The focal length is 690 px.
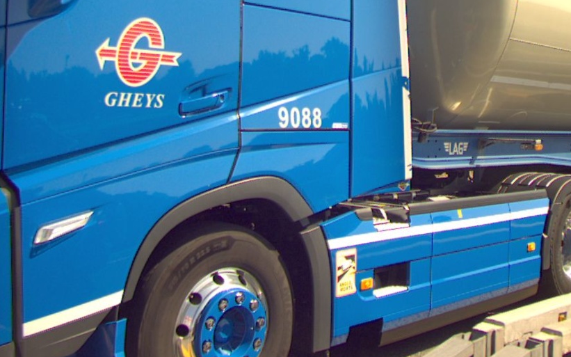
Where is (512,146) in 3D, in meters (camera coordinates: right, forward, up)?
(2.06, 6.18, 0.28)

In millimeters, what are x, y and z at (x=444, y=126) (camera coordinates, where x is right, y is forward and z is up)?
(1221, 5287, 385)

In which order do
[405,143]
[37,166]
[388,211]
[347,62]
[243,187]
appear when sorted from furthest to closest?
[388,211], [405,143], [347,62], [243,187], [37,166]

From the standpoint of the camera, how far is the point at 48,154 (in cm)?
291

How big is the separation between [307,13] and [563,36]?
304 cm

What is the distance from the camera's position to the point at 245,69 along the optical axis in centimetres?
335

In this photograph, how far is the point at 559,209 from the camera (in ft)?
18.6

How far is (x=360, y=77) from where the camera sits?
3941 mm

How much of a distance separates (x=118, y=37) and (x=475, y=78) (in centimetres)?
326

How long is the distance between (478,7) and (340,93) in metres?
1.95

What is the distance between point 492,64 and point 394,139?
5.08 feet

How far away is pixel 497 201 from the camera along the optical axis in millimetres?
4995

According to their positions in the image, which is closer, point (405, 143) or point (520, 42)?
point (405, 143)

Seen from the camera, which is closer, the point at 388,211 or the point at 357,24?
the point at 357,24

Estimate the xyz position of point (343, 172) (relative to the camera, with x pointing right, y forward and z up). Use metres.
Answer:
(0.32, 3.88, 0.03)

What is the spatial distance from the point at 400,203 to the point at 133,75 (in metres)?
2.35

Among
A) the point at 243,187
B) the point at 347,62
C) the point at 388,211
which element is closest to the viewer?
the point at 243,187

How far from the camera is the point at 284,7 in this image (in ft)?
11.5

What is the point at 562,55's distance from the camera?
581 cm

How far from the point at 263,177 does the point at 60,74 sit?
1.11 meters

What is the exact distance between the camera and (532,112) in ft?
20.4

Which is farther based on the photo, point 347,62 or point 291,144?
point 347,62

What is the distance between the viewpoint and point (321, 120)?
3.75 meters
